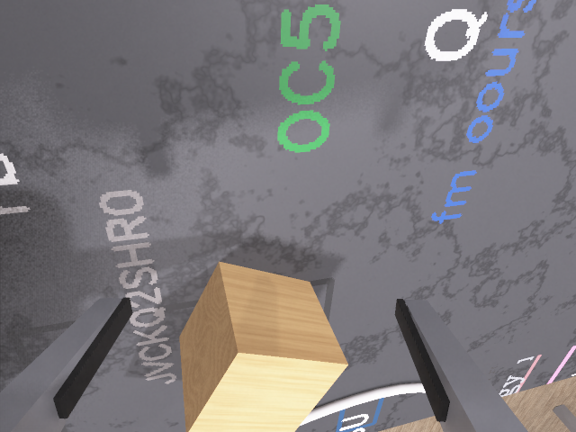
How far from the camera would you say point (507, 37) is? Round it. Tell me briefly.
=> Point (507, 37) sits about 14 centimeters away.
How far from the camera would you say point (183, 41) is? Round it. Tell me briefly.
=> Point (183, 41) sits about 11 centimeters away.
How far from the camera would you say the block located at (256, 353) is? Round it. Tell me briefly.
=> The block located at (256, 353) sits about 13 centimeters away.
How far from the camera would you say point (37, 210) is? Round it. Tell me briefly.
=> Point (37, 210) sits about 13 centimeters away.
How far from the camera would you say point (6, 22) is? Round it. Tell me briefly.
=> Point (6, 22) sits about 10 centimeters away.
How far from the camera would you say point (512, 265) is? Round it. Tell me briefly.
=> Point (512, 265) sits about 22 centimeters away.
